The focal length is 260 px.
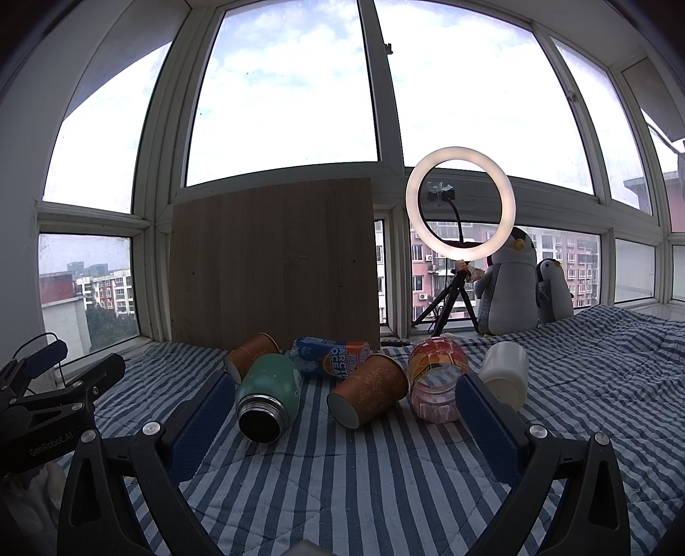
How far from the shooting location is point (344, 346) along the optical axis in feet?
1.352

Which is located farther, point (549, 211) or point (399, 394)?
point (549, 211)

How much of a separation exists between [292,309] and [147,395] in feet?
1.206

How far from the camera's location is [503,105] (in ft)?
1.974

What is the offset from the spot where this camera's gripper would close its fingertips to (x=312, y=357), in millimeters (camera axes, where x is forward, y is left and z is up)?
(286, 51, -62)

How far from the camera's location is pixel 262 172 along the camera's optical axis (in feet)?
2.076

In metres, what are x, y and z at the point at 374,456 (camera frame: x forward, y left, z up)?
(0.229, -0.031, -0.161)

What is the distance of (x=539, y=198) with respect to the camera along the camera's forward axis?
1.967 feet

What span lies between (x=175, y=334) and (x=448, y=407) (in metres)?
0.677

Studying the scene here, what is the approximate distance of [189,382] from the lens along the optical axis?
39.7 cm

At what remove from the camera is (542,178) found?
63.6cm

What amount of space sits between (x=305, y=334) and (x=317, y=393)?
234mm

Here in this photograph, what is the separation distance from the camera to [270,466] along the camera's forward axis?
0.215 metres

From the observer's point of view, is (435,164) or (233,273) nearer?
(435,164)

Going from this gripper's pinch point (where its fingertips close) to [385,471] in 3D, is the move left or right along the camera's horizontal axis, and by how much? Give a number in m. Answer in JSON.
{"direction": "right", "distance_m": 0.038}

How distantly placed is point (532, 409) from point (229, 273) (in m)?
0.666

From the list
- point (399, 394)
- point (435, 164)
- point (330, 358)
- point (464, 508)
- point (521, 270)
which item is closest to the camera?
point (464, 508)

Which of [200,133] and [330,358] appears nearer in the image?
[330,358]

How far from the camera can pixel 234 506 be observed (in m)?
0.156

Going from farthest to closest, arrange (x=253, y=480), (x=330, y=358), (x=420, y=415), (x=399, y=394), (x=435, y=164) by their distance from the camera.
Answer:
(x=435, y=164)
(x=330, y=358)
(x=399, y=394)
(x=420, y=415)
(x=253, y=480)

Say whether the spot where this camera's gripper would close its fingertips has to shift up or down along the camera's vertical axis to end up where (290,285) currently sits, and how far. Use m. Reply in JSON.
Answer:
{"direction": "up", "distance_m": 0.061}

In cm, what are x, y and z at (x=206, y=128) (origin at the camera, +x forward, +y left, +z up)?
(63.6, 44.2, 54.2)

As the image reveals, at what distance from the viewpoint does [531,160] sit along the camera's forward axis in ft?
2.062

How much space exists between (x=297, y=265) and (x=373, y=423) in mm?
405

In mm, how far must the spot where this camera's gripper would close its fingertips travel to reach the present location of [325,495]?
145

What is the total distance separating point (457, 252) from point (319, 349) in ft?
1.227

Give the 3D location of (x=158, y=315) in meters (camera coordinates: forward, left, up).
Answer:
(0.670, 0.571, -0.060)
